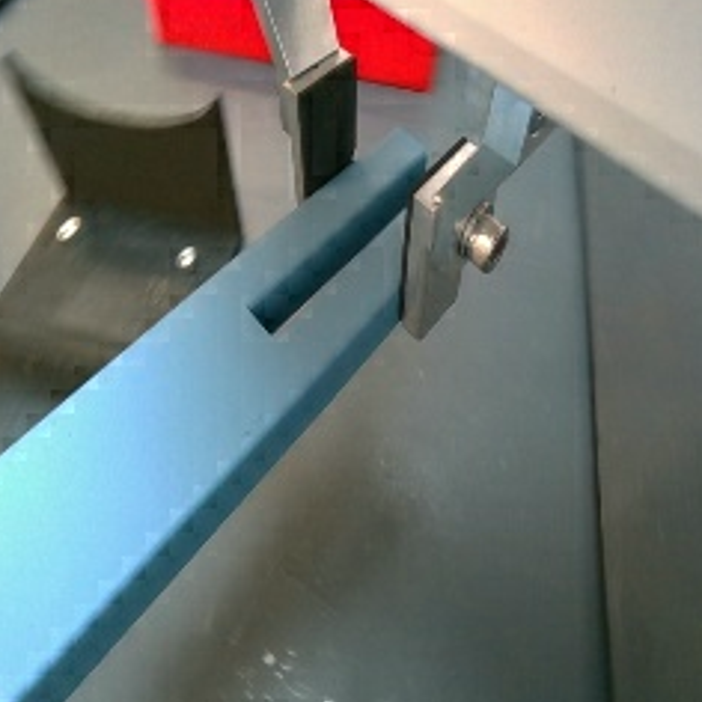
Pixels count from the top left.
Estimate, in the real 3D scene, the distance from pixel x=513, y=254 to pixel x=685, y=162.
Just about 238 millimeters.
Give me the range from the camera to pixel x=685, y=162.
Estimated at 58 millimeters.
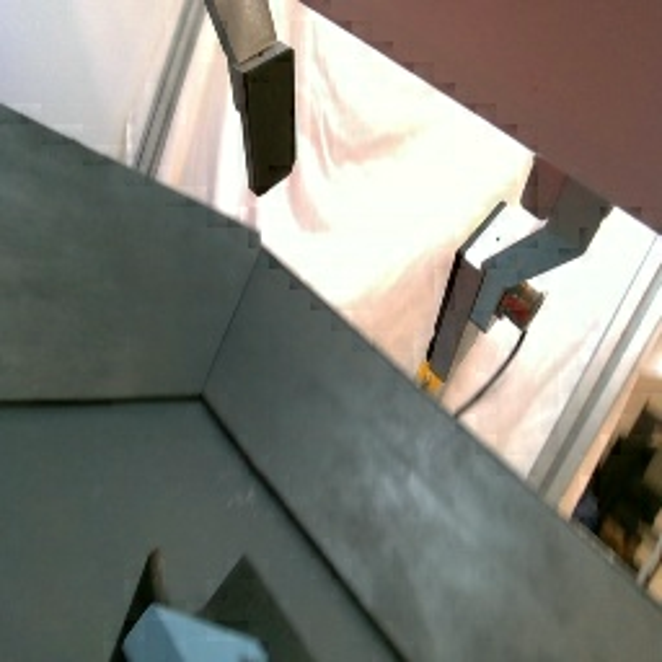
Estimate, in the real 3D scene, the distance from pixel x=303, y=350 to pixel x=588, y=513.
Just about 793 millimeters.
Give me the range from the camera to pixel x=533, y=257.
Estimated at 95 millimeters.
